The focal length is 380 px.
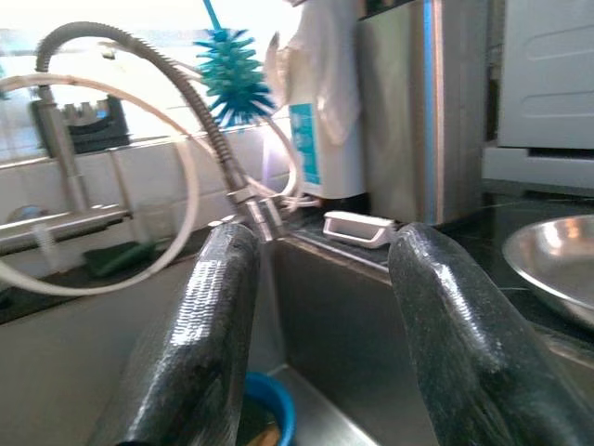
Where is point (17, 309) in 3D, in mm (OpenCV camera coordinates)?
(-277, 87, 358)

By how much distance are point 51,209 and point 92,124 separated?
0.345ft

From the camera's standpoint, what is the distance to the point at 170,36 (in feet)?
1.588

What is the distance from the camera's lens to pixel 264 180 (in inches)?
20.66

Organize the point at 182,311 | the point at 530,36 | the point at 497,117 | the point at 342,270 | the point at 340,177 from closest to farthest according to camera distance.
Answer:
the point at 182,311
the point at 342,270
the point at 340,177
the point at 530,36
the point at 497,117

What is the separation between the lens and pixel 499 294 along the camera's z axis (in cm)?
6.7

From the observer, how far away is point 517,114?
1.886 feet

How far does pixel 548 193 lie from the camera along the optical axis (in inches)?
19.31

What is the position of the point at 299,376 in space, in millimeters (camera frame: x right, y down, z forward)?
(-2, 220, 518)

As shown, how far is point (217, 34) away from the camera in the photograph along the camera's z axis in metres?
0.322

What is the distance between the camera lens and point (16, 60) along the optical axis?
15.43 inches

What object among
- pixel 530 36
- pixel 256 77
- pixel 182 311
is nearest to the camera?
pixel 182 311

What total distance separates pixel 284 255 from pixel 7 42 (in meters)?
0.376

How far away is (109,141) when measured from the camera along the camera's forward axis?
1.401ft

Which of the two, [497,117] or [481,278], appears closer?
[481,278]

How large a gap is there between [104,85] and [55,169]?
0.362 ft

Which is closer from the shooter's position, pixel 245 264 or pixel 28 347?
pixel 245 264

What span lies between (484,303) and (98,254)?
44.4 cm

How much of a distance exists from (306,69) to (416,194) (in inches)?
7.60

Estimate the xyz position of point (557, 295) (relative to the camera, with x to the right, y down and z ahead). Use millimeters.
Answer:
(150, 44, 214)

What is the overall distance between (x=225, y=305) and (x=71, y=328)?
0.402 m

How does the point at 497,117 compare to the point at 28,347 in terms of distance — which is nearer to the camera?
the point at 28,347

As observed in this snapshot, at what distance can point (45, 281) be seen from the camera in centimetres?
37.7
